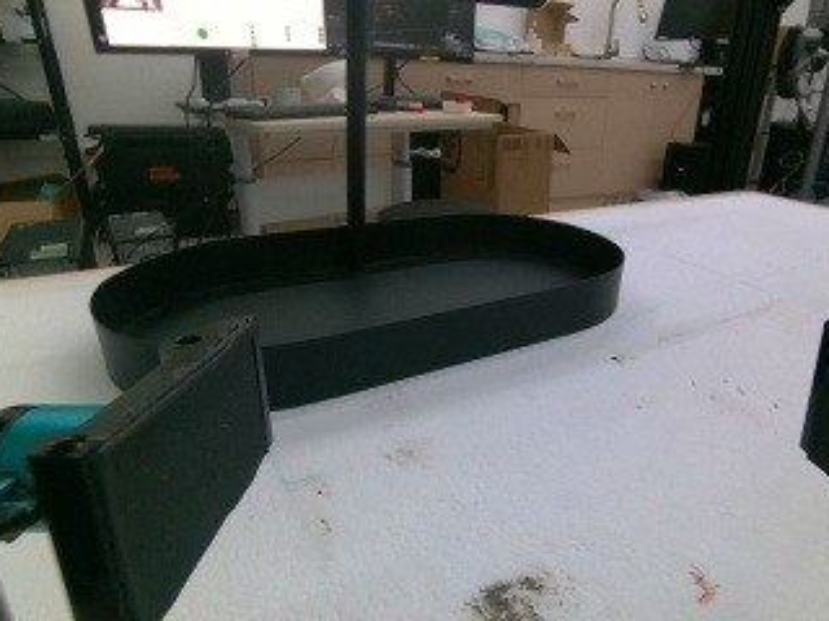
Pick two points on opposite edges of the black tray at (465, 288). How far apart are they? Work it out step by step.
True span: about 25.2 cm
Edge pixels: (100, 341), (617, 283)
Span in pixels = sqrt((617 - 100)^2 + (341 - 283)^2) = 520 px
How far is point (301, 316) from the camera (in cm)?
31.7
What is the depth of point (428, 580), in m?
0.16
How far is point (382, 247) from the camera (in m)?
0.40
